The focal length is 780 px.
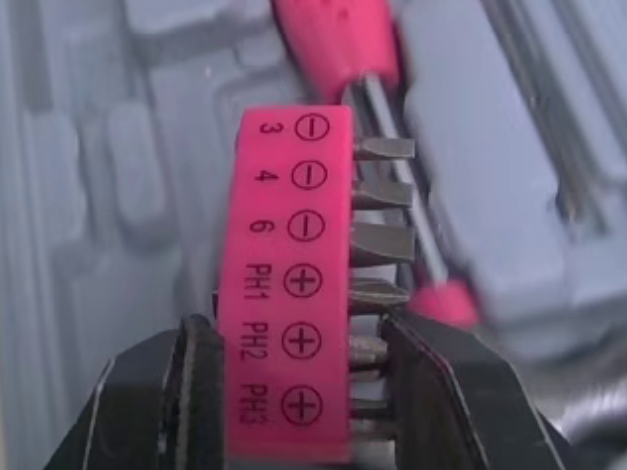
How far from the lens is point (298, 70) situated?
15.8cm

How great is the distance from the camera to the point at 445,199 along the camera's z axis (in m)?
0.13

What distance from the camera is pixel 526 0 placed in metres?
0.15

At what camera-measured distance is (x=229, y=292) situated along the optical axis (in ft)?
0.33

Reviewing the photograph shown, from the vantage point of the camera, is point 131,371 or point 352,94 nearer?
point 131,371

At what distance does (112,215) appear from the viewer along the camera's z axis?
0.478 feet

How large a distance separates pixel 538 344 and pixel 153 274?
69mm

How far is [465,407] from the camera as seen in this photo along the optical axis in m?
0.07

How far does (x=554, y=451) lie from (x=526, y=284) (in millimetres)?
60

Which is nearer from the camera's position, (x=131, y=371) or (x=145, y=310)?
(x=131, y=371)

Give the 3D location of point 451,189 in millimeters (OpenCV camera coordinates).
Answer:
(23, -8, 134)

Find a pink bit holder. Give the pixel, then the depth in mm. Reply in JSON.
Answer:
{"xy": [298, 256], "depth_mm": 102}

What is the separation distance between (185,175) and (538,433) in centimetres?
9.6

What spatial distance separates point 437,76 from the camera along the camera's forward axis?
144 millimetres

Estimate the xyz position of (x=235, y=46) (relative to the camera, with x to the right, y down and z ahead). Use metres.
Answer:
(-0.017, -0.039, 0.161)

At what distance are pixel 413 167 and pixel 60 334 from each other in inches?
2.69

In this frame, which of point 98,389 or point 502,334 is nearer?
point 98,389

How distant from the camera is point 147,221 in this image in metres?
0.14
